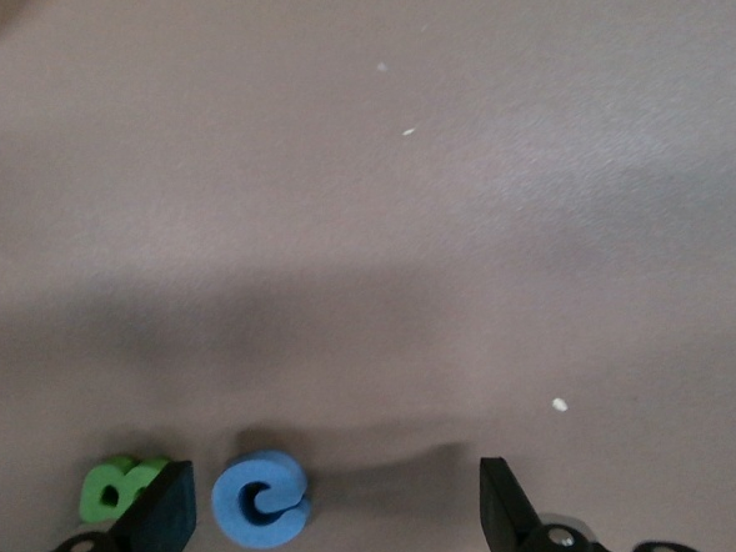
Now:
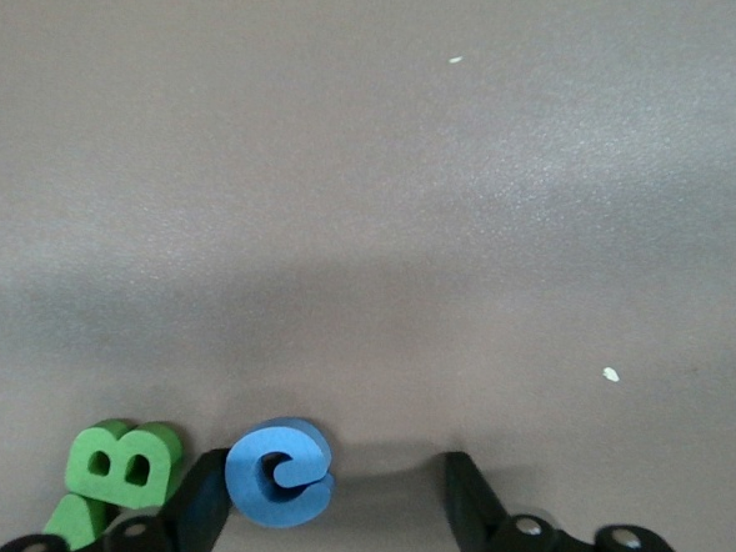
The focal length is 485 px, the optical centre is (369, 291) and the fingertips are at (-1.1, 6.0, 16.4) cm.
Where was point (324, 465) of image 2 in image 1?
[298, 493]
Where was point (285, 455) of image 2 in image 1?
[264, 484]
